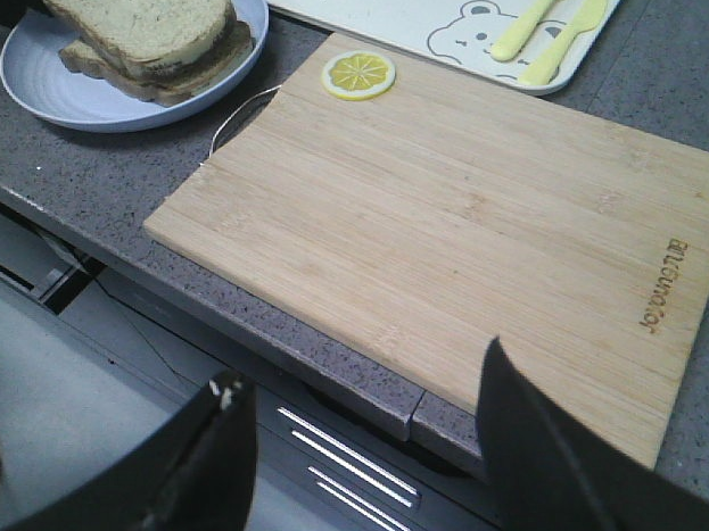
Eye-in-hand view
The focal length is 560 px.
Input: Now determine: the spot at (410, 308) or the spot at (662, 25), which is farther from the camera? Tell me briefly.
Output: The spot at (662, 25) is more distant.
Input: Could you estimate how far the spot at (620, 354) is from the camera? Use m. Tell me briefly.
Output: Around 0.305 meters.
Input: Guess how far the spot at (703, 56) is from the lens. Use m. Tell me briefly.
Output: Its depth is about 0.459 meters.
Input: If I'm looking through this camera, how far away is the spot at (108, 521)? Use m. Tell me briefly.
Output: Its depth is about 0.065 meters.
Input: distance from camera to the spot at (314, 202)? Use m. Tell me briefly.
Output: 0.374 meters or so.
